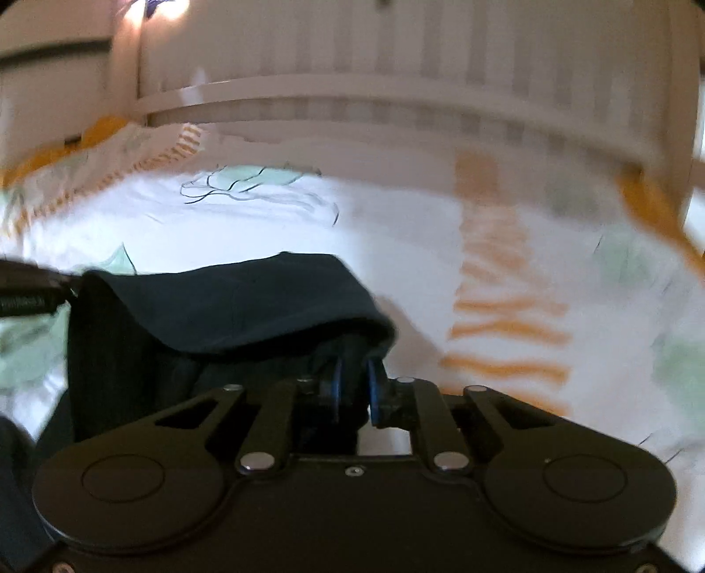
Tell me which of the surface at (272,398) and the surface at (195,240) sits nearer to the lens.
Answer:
surface at (272,398)
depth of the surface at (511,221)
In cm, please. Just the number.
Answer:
42.8
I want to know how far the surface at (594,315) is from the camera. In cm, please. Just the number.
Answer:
23.8
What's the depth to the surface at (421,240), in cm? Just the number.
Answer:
35.1
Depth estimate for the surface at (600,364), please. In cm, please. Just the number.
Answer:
19.0
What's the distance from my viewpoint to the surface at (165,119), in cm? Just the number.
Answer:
91.0
